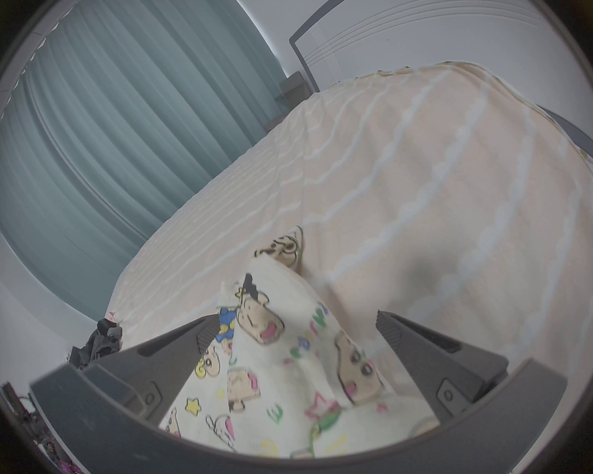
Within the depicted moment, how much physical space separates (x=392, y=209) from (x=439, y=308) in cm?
10.8

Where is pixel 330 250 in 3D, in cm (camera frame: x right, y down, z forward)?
(3.7, 1.5, 18.1)

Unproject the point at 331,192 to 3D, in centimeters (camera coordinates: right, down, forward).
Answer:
(5.1, -6.4, 23.3)

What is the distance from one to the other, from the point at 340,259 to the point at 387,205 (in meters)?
0.081

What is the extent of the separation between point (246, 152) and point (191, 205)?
40.5 cm

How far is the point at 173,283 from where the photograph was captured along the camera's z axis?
334 millimetres

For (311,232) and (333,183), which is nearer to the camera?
(311,232)

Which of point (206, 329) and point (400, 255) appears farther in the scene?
point (400, 255)

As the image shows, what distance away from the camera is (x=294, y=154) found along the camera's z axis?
38.0cm

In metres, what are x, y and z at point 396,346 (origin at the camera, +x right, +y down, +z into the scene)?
(0.050, 0.055, 0.067)

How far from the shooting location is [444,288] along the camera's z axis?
10.3 cm

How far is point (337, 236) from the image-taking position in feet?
0.614

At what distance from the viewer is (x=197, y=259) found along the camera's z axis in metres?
0.338

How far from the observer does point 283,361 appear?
0.323 feet

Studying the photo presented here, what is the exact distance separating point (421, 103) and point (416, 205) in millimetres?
148

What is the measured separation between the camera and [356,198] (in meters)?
0.202

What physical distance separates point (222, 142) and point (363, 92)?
1.145 metres

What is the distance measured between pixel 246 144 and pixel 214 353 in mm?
1352

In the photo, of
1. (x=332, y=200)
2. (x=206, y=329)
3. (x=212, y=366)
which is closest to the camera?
(x=206, y=329)

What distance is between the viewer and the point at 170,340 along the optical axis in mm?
50

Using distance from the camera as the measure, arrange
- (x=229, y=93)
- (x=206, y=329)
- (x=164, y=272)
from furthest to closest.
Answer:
(x=229, y=93) → (x=164, y=272) → (x=206, y=329)

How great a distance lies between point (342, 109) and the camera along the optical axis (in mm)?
272

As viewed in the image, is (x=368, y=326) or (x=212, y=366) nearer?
(x=368, y=326)
